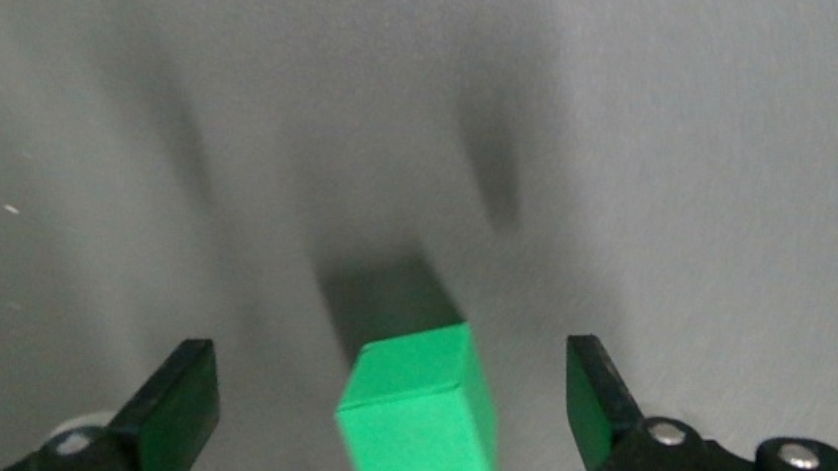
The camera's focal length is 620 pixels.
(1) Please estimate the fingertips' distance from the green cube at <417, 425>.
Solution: 1.3 centimeters
